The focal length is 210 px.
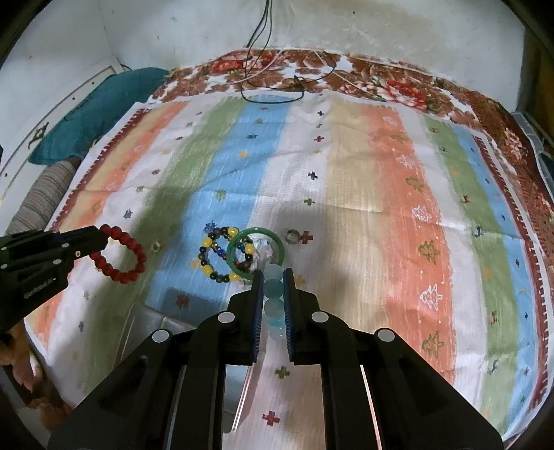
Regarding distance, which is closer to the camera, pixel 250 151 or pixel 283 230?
pixel 283 230

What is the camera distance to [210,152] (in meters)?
0.410

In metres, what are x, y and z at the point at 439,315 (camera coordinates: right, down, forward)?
(0.218, 0.119, 0.205)

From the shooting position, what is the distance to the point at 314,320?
74 mm

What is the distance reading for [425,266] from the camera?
0.244 meters

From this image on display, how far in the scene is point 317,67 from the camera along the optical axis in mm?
599

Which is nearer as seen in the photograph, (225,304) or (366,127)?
(225,304)

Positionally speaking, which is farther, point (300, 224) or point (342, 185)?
point (342, 185)

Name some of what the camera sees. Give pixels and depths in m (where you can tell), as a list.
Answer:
- striped cloth [346,165]: 0.354 m
- teal cloth [100,107]
- small ring [292,235]
- pale blue bead bracelet [273,290]

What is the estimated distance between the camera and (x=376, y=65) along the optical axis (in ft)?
1.805

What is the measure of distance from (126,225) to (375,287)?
0.414m

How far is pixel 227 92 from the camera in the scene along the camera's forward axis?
58.3cm

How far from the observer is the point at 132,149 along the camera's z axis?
466mm

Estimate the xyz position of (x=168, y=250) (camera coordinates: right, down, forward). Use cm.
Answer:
(-16.3, 3.7, 29.1)

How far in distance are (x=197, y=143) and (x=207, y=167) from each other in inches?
3.76

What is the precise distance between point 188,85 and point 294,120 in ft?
1.733

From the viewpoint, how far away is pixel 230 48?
0.664 m
